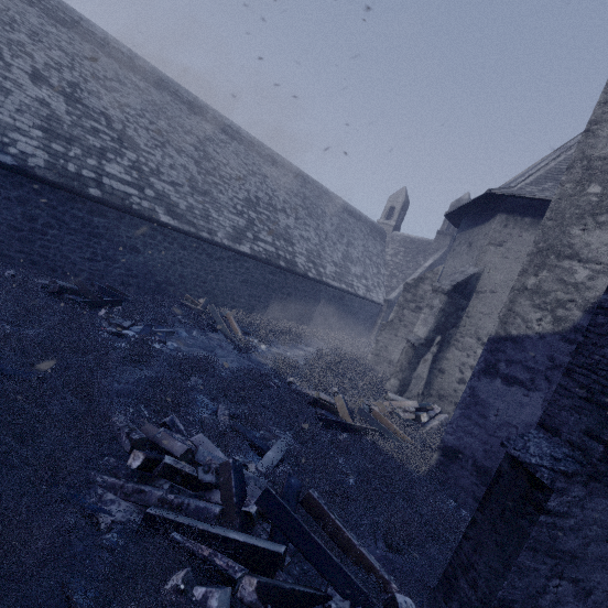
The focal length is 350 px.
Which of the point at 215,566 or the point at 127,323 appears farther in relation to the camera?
the point at 127,323

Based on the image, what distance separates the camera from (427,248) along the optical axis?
2819 centimetres

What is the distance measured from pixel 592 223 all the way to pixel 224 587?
7.45 meters

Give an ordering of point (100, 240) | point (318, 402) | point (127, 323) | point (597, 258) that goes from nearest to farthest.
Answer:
1. point (597, 258)
2. point (318, 402)
3. point (127, 323)
4. point (100, 240)

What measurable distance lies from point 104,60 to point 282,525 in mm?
17114

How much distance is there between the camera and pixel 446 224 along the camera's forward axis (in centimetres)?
2788

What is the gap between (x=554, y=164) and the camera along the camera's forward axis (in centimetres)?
1096

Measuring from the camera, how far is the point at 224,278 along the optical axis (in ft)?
46.5

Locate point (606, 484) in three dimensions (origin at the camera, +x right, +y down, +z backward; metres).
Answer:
(2.55, 1.52, -3.02)

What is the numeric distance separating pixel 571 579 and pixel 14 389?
634 cm

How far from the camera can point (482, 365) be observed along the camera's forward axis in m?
6.74

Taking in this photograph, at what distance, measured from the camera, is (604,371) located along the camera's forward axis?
3.14 metres

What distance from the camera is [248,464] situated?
15.6 feet

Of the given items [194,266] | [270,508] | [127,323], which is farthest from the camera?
[194,266]

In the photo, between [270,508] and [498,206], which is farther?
[498,206]

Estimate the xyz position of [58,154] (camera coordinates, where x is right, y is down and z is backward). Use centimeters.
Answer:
(-686, -417, -974)

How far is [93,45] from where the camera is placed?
13.5 m

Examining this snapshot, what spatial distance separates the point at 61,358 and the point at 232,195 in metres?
11.5

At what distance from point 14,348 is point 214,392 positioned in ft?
10.8

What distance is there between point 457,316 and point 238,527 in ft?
31.2

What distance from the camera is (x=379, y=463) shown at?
20.8 ft

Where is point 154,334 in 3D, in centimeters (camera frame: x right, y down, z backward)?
(-384, 78, -893)
